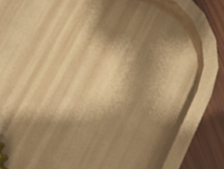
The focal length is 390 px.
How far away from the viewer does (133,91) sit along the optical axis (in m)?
0.20

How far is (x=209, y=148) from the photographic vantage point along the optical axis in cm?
19.5

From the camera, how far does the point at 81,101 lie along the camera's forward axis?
0.655 feet

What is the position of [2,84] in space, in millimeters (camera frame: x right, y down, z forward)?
(-58, 0, 205)

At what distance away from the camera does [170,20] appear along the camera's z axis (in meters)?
0.21

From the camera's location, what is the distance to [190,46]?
202 millimetres

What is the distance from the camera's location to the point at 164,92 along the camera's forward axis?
0.20 metres

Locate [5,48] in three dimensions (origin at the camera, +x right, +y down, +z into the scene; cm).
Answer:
(-5.7, -1.9, 21.0)

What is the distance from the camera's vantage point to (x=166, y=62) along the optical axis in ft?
0.66

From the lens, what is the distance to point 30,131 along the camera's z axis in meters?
0.20

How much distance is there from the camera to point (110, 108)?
19.8 cm
